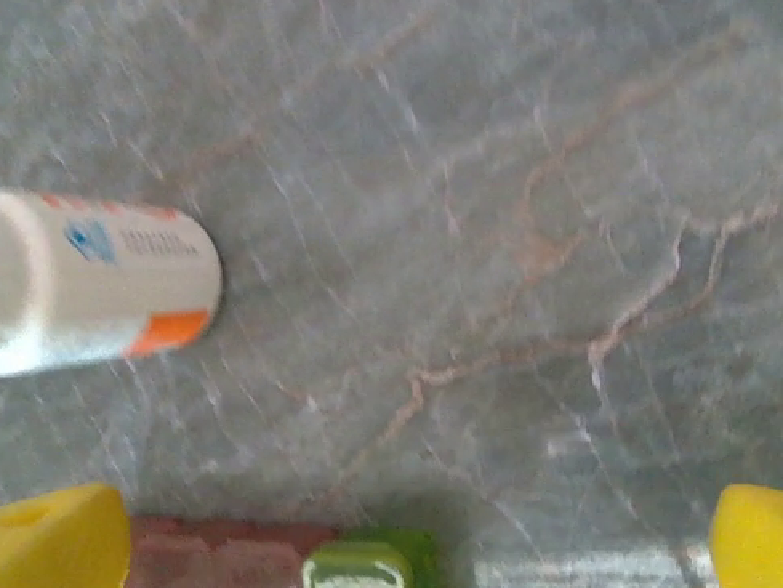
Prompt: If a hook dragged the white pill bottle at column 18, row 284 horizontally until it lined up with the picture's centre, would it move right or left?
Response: right

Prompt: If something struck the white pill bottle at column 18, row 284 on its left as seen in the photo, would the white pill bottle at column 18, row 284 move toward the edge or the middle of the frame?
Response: the middle

